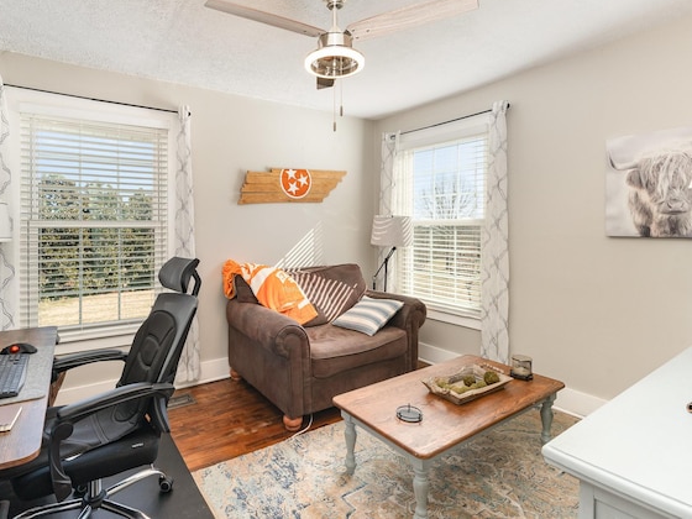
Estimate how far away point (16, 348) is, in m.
1.71
